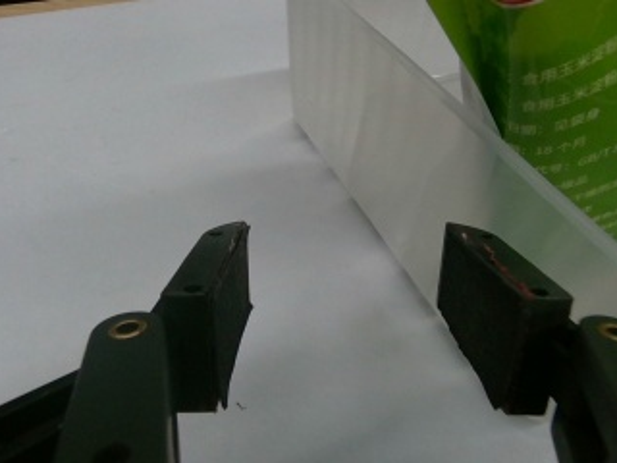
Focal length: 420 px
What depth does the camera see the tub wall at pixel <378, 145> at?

6.9 inches

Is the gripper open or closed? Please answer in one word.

Open

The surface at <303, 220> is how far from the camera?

8.4 inches

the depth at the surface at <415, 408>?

6.3 inches

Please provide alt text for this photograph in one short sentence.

A black two-jawed gripper is poised over a white surface beside a translucent bin holding a green package.

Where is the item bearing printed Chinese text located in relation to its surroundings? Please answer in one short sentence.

The green package with Chinese text is in the translucent white bin.

